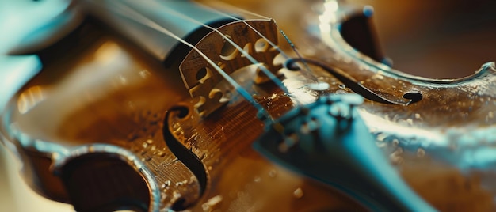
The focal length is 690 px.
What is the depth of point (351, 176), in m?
0.206
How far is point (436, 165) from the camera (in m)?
0.205
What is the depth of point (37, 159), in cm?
28.1
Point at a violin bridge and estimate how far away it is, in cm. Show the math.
Position in the image: (228, 60)
Edges: (188, 89), (275, 24)
Apparent size = √((275 − 188)² + (89 − 24)²) = 109 px
Real size ≈ 3.9 cm
Distance from the camera = focal length × real size / apparent size = 690 × 3.9 / 109 = 24.7 cm
